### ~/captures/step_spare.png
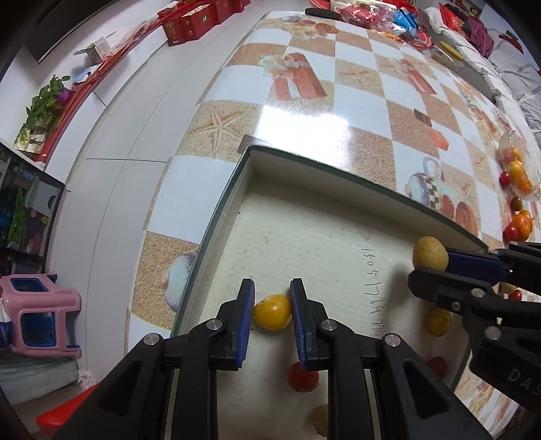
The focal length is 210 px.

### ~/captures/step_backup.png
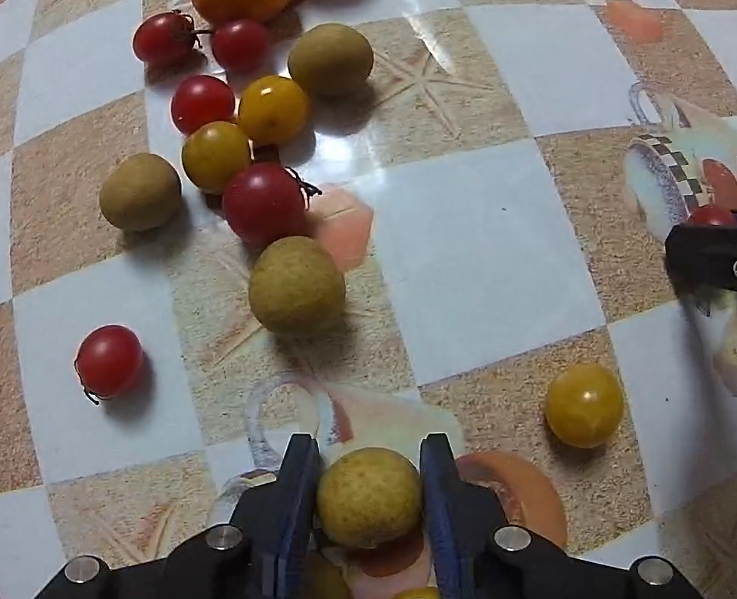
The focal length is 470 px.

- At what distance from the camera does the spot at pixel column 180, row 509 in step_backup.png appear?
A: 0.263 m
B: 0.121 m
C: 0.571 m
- B
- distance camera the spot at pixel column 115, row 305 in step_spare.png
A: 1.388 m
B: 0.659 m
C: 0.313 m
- B
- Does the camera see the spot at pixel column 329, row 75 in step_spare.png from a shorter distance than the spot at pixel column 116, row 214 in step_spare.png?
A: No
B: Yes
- B
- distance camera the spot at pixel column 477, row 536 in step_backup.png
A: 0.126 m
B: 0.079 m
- B
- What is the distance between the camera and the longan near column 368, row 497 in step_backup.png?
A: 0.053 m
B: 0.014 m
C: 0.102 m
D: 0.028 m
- C
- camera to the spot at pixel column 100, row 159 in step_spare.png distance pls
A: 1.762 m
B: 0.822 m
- B
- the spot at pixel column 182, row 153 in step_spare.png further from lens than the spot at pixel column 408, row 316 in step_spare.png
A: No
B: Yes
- B
